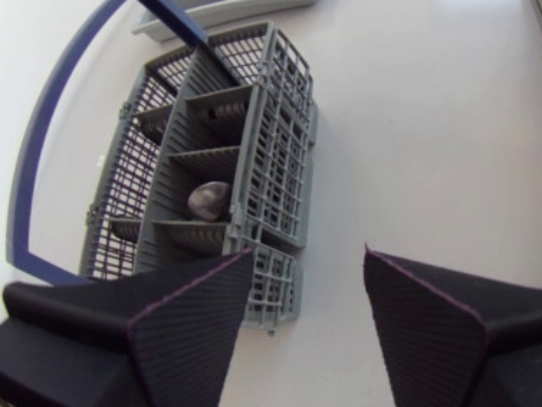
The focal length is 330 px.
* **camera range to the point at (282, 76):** 23.5cm.
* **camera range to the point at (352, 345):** 23.6cm.
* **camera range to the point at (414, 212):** 24.7cm.
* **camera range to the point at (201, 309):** 7.1cm.
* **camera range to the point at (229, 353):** 9.0cm.
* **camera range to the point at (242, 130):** 26.3cm.
